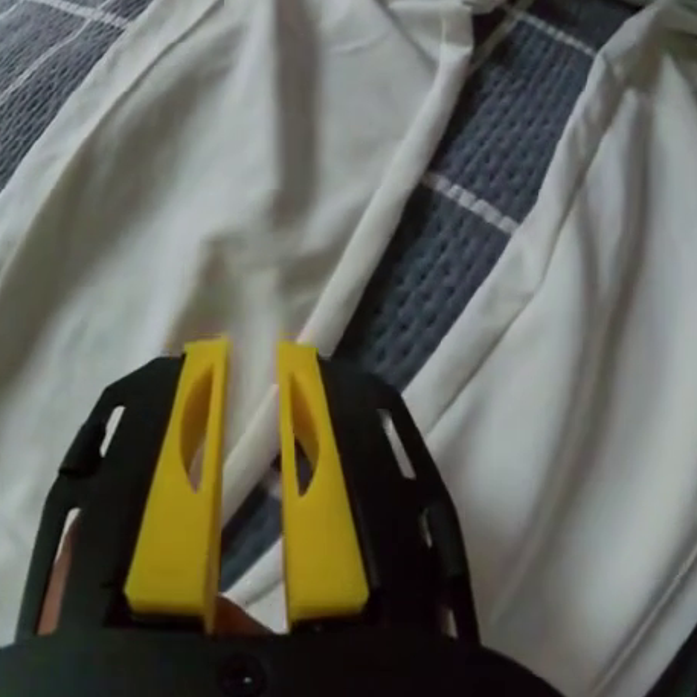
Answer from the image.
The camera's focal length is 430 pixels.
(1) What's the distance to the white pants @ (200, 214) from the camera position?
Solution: Around 23.6 cm
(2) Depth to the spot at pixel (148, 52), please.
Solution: Around 25.9 cm
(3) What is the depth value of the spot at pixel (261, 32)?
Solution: Around 25.4 cm
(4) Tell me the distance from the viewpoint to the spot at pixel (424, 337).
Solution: Around 22.3 cm
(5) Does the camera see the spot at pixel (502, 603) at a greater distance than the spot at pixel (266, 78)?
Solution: No
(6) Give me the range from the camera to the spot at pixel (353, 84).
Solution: Around 25.5 cm
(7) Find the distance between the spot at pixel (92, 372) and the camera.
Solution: Around 21.7 cm
